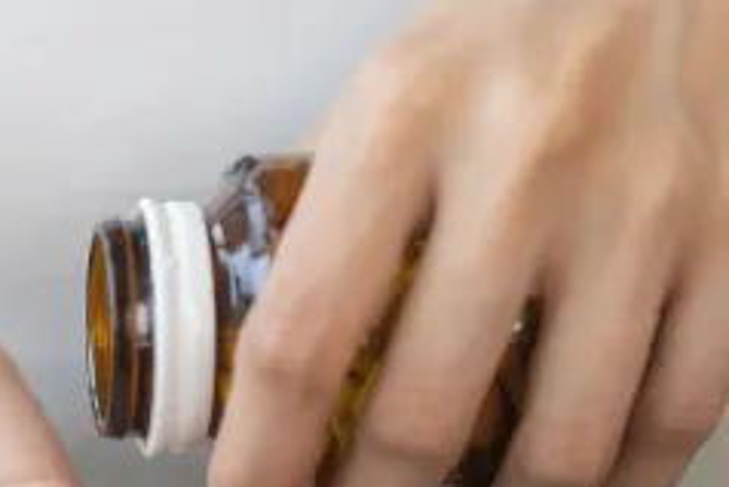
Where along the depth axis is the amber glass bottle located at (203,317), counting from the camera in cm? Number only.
54
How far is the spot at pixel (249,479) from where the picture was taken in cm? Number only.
53
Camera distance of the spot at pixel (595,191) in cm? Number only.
51
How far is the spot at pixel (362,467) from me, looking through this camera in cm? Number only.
53
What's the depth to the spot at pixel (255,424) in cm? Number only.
53
